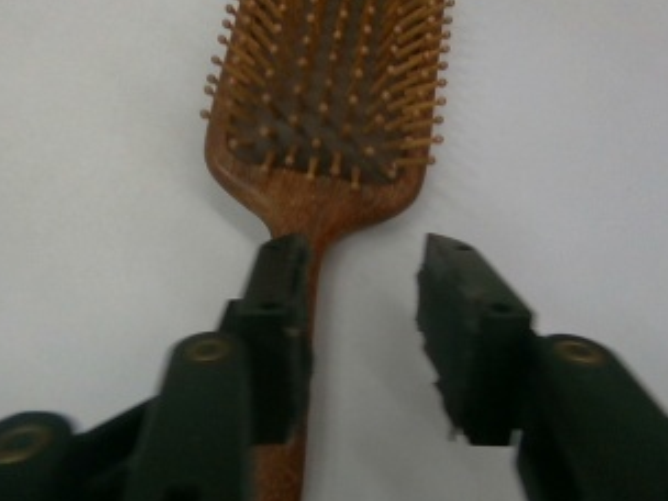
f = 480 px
How far does the hairbrush at (x=335, y=86) lie from the point of view of this shot, in cm?
Approximately 17.4cm.
What is the true 3D distance from the hairbrush at (x=335, y=86) to the spot at pixel (x=627, y=93), in cm?
Approximately 13.4cm.
Give the depth of the spot at pixel (x=20, y=201) relative to the camera. (in cm)
Approximately 17.0cm.
